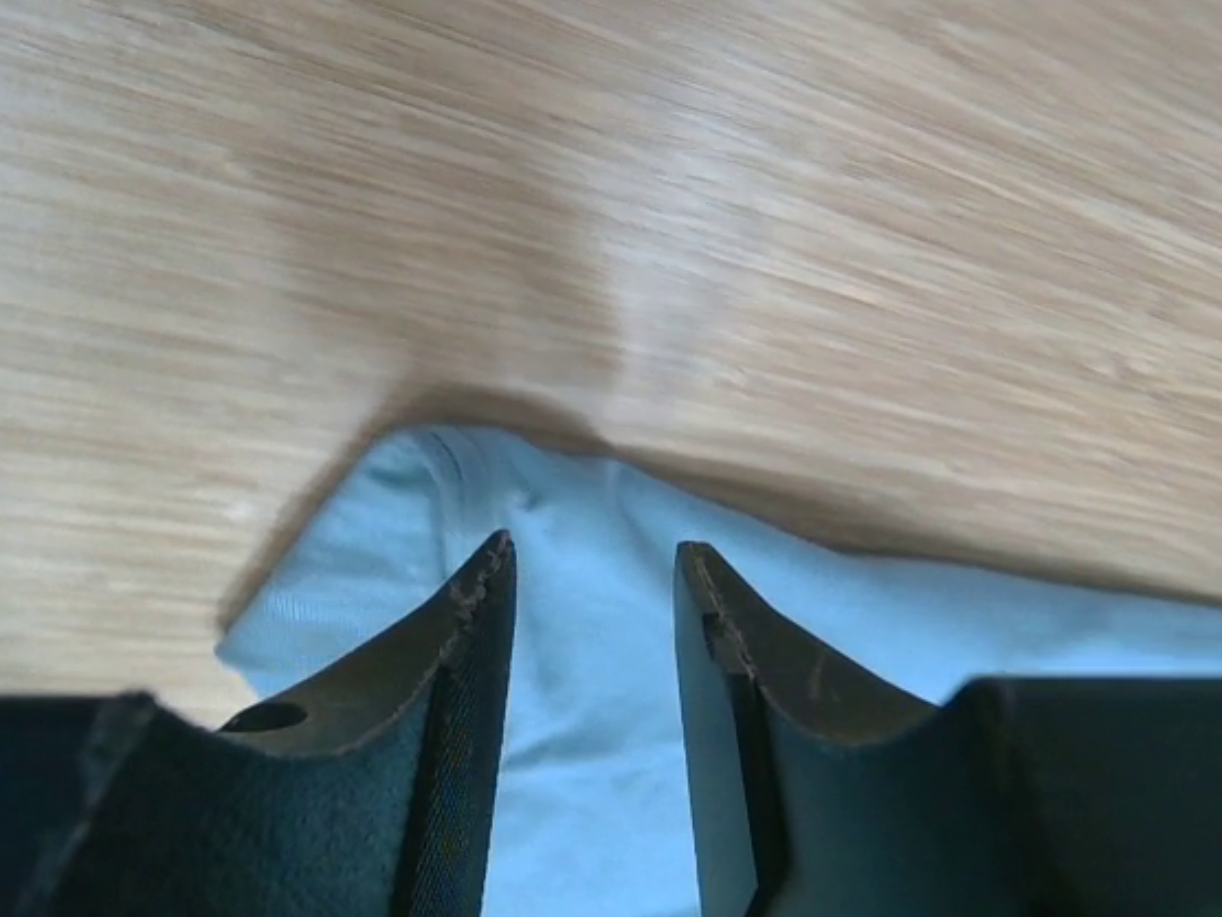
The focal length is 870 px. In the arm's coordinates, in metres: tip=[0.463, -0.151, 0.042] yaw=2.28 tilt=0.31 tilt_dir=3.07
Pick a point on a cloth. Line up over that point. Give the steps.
Cloth: pixel (590, 885)
Spot straight below the gripper: (571, 462)
Gap right in the image ≈ 0.002 m
Gap up in the image ≈ -0.169 m
Image right, in the arm's axes = (cos(yaw), sin(yaw)) = (cos(2.28), sin(2.28)) = (-0.651, 0.759)
Image up, in the arm's axes = (-sin(yaw), cos(yaw)) = (-0.759, -0.651)
Move = gap right × image right + gap up × image up = 0.002 × (-0.651, 0.759) + (-0.169) × (-0.759, -0.651) = (0.127, 0.112) m
Goal = tip + move = (0.463, -0.151) + (0.127, 0.112) = (0.590, -0.039) m
Distance to move = √(0.127² + 0.112²) = 0.169 m
Lined up to begin with (within 0.02 m)? 0.169 ≥ 0.02, so no
